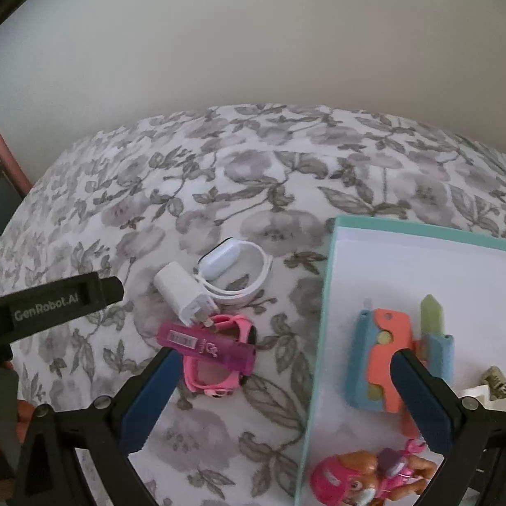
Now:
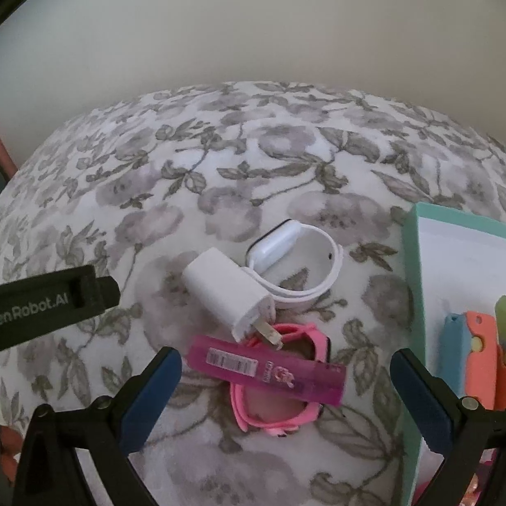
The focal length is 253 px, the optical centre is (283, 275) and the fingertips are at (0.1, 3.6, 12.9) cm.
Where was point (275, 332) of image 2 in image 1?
[209, 319]
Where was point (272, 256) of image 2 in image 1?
[218, 266]
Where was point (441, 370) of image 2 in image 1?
[350, 359]
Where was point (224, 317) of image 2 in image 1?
[174, 308]
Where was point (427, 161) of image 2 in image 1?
[374, 172]
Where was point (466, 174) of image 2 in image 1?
[415, 180]
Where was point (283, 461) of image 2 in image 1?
[220, 419]
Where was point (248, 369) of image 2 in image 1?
[190, 344]
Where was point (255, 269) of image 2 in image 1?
[203, 276]
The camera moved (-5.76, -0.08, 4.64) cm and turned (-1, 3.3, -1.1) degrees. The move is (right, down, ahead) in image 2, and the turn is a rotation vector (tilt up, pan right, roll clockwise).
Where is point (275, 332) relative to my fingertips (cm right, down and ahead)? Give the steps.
Match in image 1: (209, 319)
Lens distortion: small
Corrected for the turn = (209, 319) rotated by (1, -3.3, 1.1) degrees = (192, 314)
Disparity in x = 192 - 275 = -83 px
Pixels from centre = 192 - 283 = -91 px
Depth = (focal length * move right - pixels from centre * move ahead) / disparity = (253 * (-5.76) - (-91) * 4.64) / (-83) = (-1457.28 - (-422.24)) / (-83) = -1035.04 / (-83) = 12.5 cm
Right of the camera = (x - centre x) * depth / focal length = (275 - 283) * 12.5 / 253 = -0.4 cm
Down from the camera = (y - centre y) * depth / focal length = (332 - 275) * 12.5 / 253 = 2.8 cm
From the fingertips = (right, down, depth) - fingertips = (-0.4, 2.8, 12.5) - (0.1, 3.6, 12.9) = (-0.5, -0.8, -0.4) cm
Between the fingers? yes
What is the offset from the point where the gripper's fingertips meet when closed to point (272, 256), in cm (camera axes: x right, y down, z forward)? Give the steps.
Match in image 1: (218, 266)
Lens distortion: small
Corrected for the turn = (218, 266) rotated by (1, -3.3, 1.1) degrees = (202, 260)
Disparity in x = 202 - 272 = -70 px
Pixels from centre = 202 - 283 = -81 px
Depth = (focal length * move right - pixels from centre * move ahead) / disparity = (253 * (-5.76) - (-81) * 4.64) / (-70) = (-1457.28 - (-375.84)) / (-70) = -1081.44 / (-70) = 15.4 cm
Right of the camera = (x - centre x) * depth / focal length = (272 - 283) * 15.4 / 253 = -0.7 cm
Down from the camera = (y - centre y) * depth / focal length = (256 - 275) * 15.4 / 253 = -1.2 cm
From the fingertips = (right, down, depth) - fingertips = (-0.7, -1.2, 15.4) - (0.1, 3.6, 12.9) = (-0.8, -4.8, 2.5) cm
Between the fingers? no
